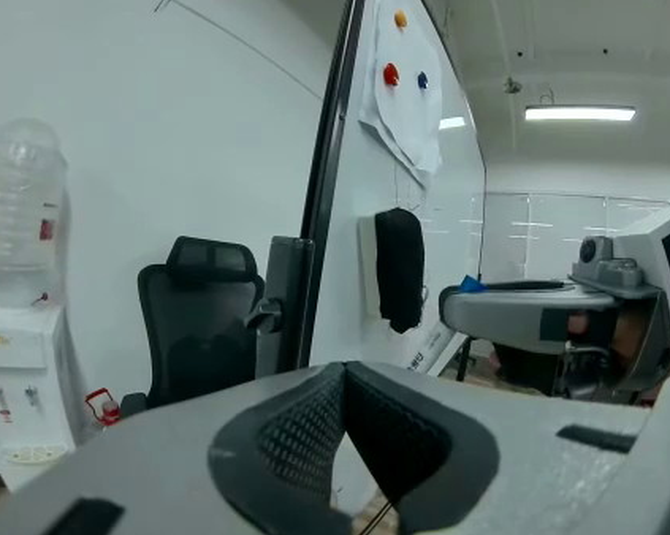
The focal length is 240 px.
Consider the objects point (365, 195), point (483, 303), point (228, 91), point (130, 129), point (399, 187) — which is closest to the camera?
point (483, 303)

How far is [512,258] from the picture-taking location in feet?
9.354

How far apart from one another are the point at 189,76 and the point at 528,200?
391.6cm

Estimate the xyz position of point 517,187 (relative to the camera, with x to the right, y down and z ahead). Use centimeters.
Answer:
(264.1, -111.8, 283.3)

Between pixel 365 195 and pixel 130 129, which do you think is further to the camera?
pixel 130 129

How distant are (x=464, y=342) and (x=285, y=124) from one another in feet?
4.913

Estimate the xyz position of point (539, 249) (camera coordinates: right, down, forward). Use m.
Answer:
(2.756, -0.197, 2.633)

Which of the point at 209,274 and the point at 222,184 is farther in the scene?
the point at 222,184

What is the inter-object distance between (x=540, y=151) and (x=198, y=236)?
167.03 inches

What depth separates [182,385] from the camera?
793 millimetres

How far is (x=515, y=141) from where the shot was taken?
281.3 cm

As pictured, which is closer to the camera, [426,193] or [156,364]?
[426,193]

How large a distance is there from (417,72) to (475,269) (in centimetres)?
93.5

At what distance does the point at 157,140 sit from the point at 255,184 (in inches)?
19.76

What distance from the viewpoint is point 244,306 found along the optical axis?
39.10 inches

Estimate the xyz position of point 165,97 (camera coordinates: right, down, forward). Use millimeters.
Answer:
(-688, -668, 704)

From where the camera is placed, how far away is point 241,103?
97.4 centimetres

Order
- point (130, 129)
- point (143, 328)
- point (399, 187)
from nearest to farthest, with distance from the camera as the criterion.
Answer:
point (399, 187) < point (130, 129) < point (143, 328)

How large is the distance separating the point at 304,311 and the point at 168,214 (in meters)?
0.946

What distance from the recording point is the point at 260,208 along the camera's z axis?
1181 mm

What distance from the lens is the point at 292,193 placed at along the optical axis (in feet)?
4.379

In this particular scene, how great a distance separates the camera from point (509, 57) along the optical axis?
1.804 metres

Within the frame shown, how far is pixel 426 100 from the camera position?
33.3 centimetres
